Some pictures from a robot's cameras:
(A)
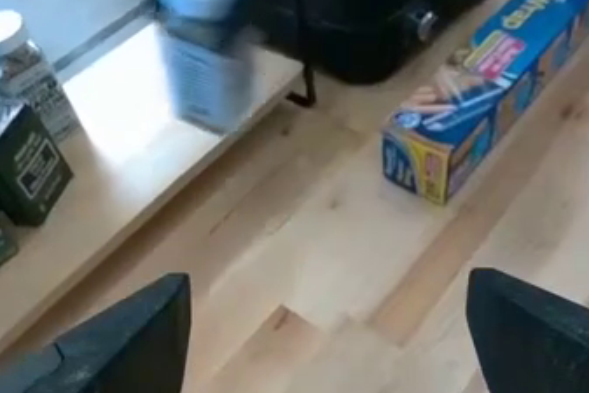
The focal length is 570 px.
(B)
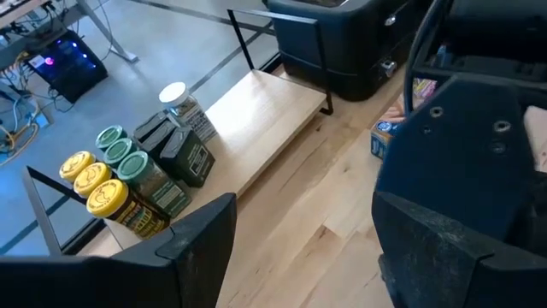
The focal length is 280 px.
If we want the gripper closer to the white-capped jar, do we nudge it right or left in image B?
left
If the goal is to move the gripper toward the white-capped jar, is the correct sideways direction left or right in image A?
left
